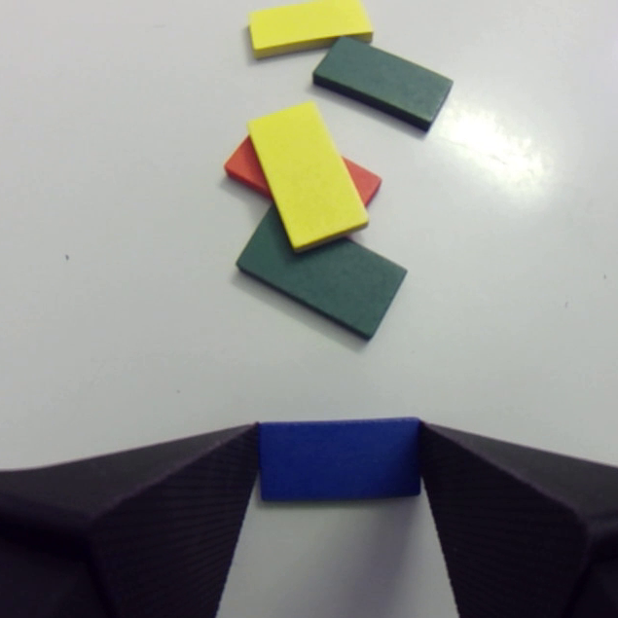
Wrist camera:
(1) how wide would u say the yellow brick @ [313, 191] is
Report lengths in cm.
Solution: Close to 2.1 centimeters.
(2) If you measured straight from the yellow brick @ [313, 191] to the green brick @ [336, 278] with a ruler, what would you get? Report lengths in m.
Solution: Best guess: 0.024 meters.
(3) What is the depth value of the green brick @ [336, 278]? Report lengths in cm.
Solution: Depth: 11.6 centimeters.
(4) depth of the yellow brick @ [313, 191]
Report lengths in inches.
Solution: Its depth is about 4.4 inches.
